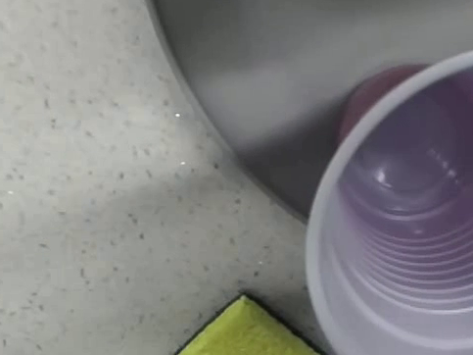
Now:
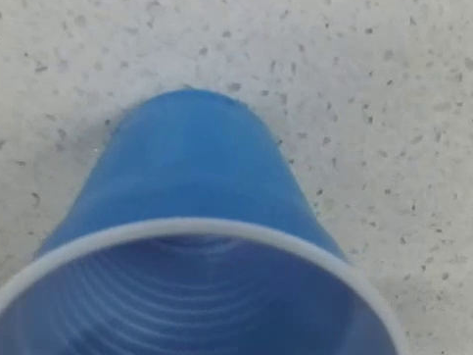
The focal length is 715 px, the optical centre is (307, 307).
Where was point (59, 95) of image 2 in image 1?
out of view
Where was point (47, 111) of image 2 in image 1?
out of view
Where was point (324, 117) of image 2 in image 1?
out of view
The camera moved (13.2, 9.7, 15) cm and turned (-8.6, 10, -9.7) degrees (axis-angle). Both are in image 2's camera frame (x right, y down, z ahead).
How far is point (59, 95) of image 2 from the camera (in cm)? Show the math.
Match in image 1: out of view, so can't triangulate
Estimated depth ≈ 22.3 cm
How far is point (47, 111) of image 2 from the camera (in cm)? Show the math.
Match in image 1: out of view, so can't triangulate
Estimated depth ≈ 22.6 cm
